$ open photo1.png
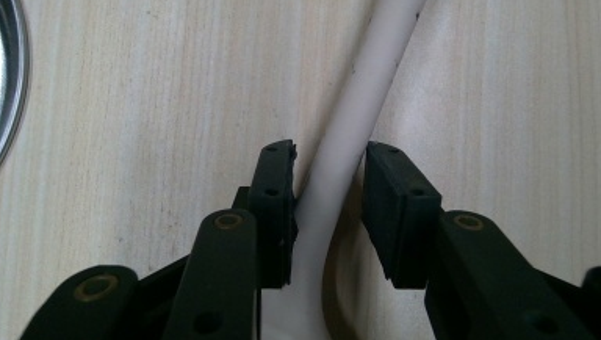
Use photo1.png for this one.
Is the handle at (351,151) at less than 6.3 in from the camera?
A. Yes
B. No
A
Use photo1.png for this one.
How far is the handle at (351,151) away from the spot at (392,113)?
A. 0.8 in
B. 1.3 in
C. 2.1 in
B
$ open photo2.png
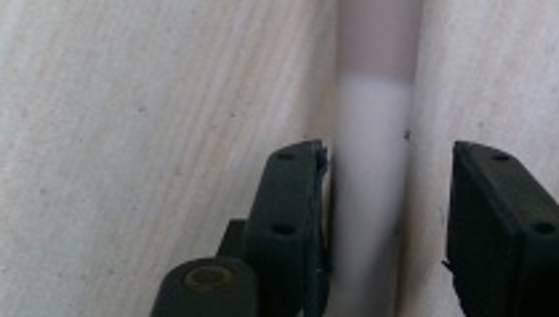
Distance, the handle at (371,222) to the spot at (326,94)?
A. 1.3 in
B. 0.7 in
A
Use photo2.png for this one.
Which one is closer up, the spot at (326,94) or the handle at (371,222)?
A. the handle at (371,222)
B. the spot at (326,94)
A
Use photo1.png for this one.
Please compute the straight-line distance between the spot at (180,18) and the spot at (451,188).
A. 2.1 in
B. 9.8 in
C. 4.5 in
C
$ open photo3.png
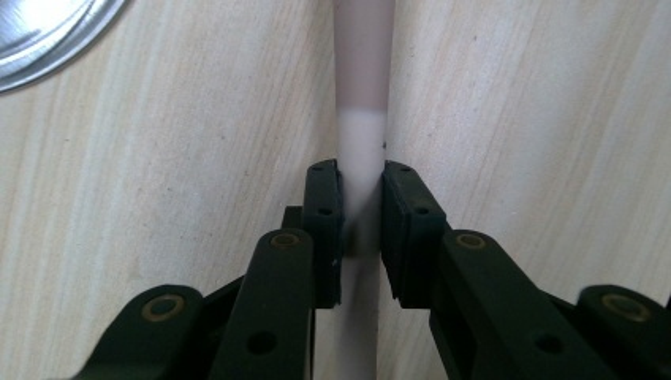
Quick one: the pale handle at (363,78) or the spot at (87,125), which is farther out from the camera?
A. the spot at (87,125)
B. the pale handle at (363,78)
A
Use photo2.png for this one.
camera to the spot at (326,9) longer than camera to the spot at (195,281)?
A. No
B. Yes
B
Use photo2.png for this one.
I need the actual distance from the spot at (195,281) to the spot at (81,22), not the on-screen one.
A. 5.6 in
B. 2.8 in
B
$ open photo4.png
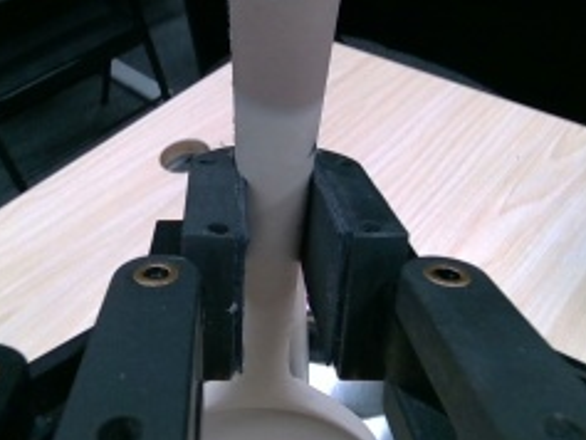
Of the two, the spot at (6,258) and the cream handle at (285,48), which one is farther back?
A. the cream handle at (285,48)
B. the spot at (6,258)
B
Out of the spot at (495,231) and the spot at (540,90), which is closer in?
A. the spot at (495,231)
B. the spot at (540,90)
A
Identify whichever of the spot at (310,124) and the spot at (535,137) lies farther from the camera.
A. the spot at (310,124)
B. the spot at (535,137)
B
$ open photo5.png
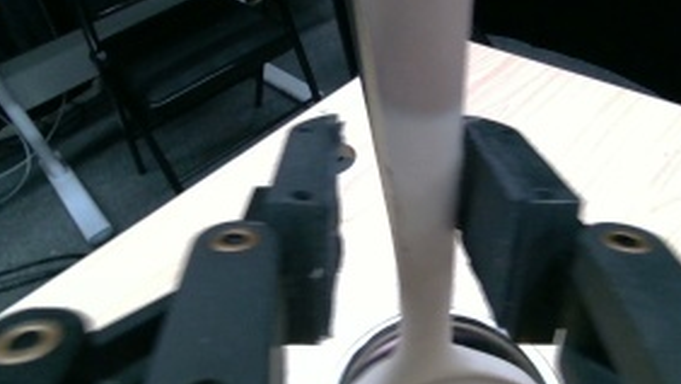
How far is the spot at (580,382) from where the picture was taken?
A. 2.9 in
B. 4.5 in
A
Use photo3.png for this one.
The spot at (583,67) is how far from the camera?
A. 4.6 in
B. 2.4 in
A
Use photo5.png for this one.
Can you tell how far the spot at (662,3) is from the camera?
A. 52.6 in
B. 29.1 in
B
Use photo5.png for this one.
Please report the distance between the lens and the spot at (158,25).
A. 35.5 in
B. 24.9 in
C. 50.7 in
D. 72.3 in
C
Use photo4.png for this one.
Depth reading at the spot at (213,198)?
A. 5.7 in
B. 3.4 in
B
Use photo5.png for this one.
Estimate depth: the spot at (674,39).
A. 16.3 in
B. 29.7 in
B
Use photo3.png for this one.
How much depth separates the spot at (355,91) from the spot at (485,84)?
1.1 in
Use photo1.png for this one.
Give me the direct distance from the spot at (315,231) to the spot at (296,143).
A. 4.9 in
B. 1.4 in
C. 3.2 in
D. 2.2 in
B
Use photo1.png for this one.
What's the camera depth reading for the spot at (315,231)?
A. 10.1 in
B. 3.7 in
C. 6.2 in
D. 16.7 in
B
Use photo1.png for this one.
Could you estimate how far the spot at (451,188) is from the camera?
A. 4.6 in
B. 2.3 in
A
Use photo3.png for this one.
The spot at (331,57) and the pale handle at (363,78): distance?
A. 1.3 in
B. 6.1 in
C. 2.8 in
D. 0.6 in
A
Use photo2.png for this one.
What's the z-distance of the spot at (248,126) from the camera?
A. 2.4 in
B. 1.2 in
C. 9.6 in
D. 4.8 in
D
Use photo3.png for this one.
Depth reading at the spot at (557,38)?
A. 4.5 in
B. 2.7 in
A
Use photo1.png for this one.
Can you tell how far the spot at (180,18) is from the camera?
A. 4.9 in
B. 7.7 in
A
